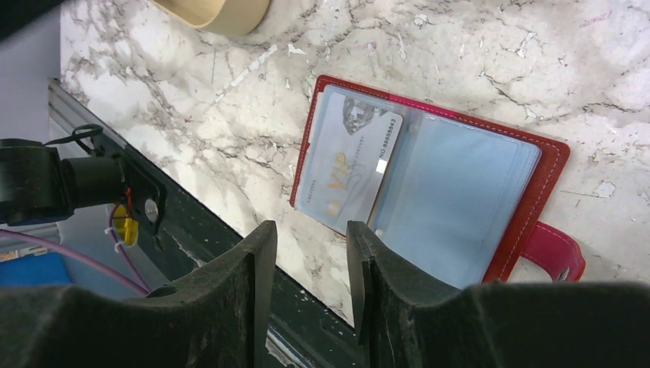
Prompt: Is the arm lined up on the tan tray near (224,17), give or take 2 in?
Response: no

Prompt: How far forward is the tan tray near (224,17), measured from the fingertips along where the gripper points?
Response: Around 166 mm to go.

